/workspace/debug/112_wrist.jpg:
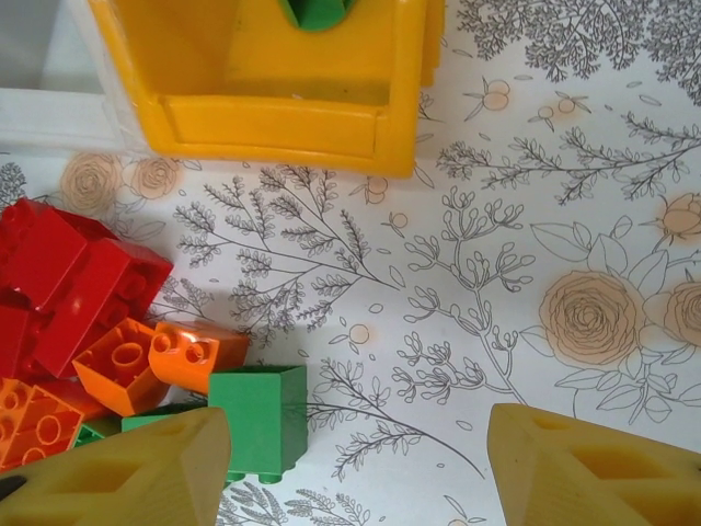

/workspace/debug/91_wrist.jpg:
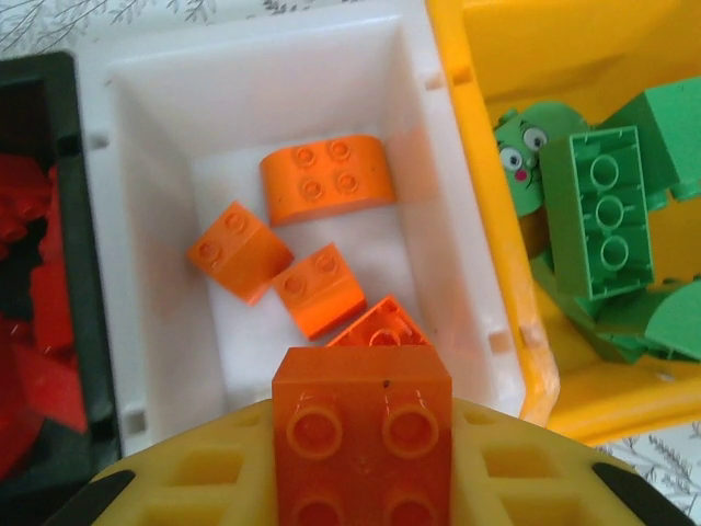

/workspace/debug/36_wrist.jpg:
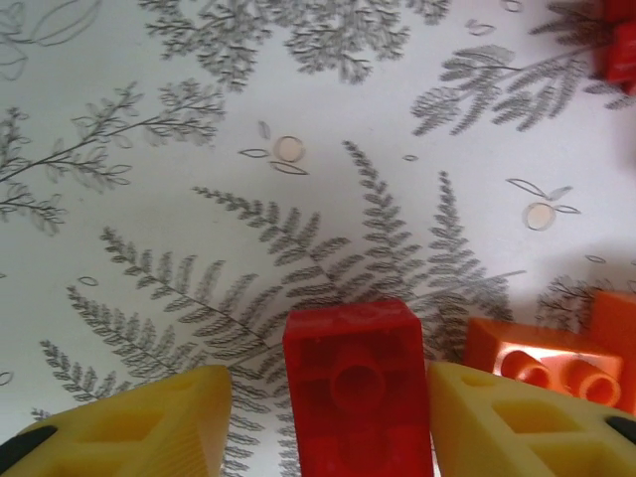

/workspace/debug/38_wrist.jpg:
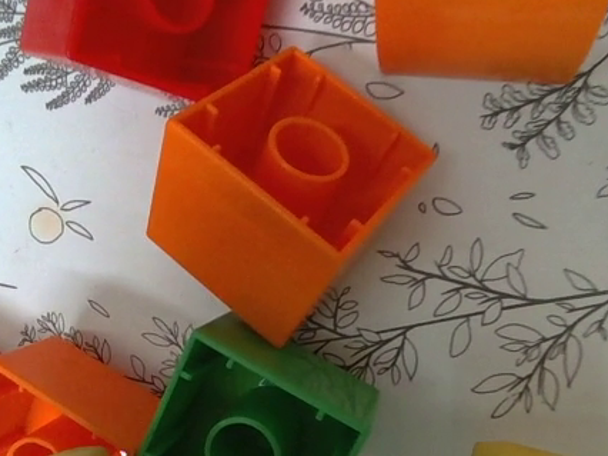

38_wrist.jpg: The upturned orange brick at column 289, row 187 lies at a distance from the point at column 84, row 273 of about 58 millimetres.
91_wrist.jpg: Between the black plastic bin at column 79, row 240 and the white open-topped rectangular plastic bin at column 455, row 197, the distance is 119 millimetres.
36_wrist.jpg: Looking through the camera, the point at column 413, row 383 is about 90 millimetres away.
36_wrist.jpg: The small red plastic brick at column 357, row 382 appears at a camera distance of 90 millimetres.
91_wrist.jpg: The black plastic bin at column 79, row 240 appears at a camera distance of 131 millimetres.
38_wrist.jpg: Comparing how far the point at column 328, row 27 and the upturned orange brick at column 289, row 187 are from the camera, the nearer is the upturned orange brick at column 289, row 187.
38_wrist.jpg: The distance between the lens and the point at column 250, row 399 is 92 millimetres.
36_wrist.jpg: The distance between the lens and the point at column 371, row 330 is 89 millimetres.
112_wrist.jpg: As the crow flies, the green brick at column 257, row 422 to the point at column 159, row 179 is 140 millimetres.
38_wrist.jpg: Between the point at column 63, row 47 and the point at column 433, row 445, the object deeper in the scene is the point at column 433, row 445.
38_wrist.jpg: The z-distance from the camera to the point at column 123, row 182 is 114 millimetres.
